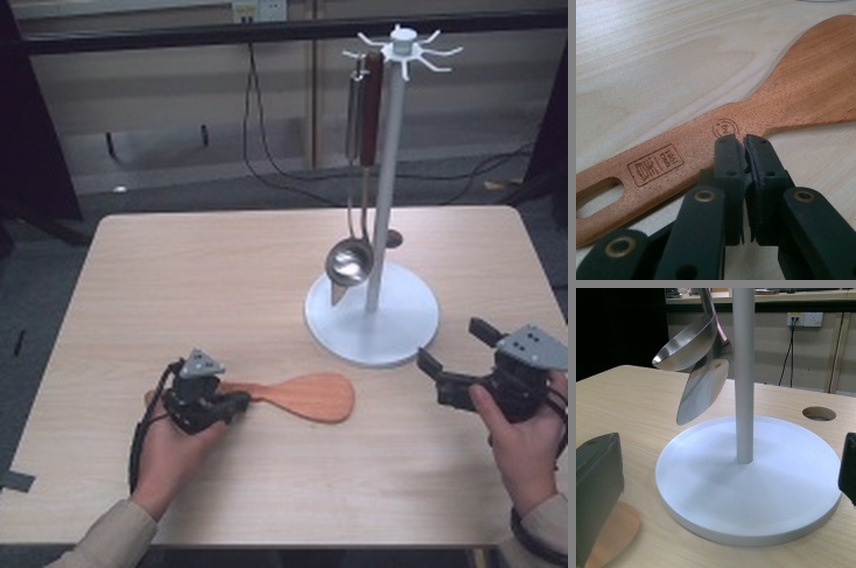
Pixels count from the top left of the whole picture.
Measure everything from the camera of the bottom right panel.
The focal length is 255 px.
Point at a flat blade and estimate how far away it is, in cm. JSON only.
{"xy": [704, 390], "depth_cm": 27.4}
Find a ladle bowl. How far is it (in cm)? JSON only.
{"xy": [687, 345], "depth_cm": 19.3}
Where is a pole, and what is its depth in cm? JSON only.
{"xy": [743, 376], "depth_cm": 23.5}
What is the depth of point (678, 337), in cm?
25.0
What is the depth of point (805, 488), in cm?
24.7
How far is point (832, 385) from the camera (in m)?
1.392
